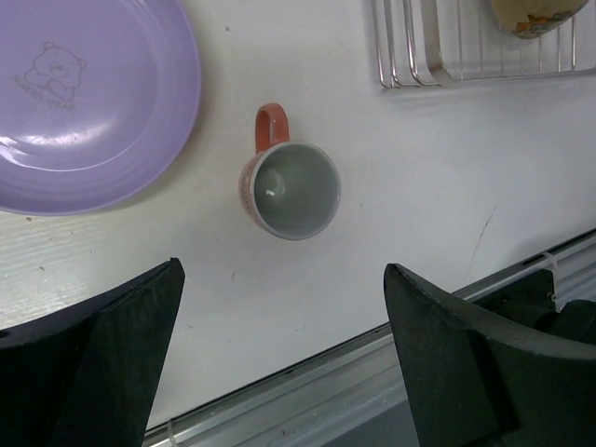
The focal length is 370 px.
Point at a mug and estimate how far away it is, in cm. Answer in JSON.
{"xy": [289, 185], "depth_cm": 33.2}
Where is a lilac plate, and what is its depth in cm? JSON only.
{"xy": [100, 74], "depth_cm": 26.5}
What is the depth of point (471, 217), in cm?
43.6
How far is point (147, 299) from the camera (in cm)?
11.5
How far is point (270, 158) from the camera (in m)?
0.303
